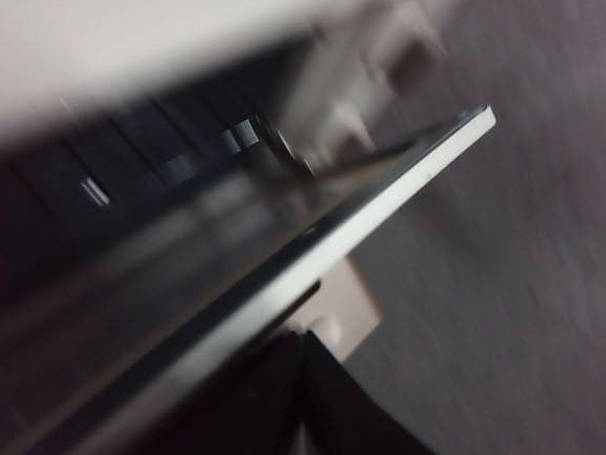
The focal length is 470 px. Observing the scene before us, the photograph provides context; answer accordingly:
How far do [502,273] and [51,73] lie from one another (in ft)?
1.143

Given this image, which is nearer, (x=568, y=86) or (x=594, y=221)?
(x=594, y=221)

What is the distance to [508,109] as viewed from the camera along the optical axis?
0.472 m

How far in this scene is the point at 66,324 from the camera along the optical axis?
9.51 inches

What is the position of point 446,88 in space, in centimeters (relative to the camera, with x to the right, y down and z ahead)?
(13.9, -13.4, 45.9)

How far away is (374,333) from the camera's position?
321 mm

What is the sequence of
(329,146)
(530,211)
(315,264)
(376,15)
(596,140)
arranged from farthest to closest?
(596,140)
(530,211)
(329,146)
(376,15)
(315,264)

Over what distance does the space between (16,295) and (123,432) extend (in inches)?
7.50

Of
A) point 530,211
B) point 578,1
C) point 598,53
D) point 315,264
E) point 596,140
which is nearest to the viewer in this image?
point 315,264

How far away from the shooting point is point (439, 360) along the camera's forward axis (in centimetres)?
32.6

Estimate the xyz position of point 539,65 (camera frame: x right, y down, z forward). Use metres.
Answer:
(0.259, -0.177, 0.522)

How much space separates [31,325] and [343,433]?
21.7cm

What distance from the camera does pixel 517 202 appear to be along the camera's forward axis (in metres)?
0.416

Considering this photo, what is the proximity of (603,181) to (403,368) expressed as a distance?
0.303 metres

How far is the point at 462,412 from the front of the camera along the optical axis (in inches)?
12.37

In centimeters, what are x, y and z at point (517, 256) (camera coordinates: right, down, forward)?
(17.5, 2.3, 38.9)

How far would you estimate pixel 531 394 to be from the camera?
0.335 m

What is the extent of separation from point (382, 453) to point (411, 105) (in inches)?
15.84

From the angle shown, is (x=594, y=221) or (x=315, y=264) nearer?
(x=315, y=264)

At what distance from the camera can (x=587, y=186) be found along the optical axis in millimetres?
453

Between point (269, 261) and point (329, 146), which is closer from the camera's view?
point (269, 261)

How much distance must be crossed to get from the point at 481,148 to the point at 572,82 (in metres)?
0.182

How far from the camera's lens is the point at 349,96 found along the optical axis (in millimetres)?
242
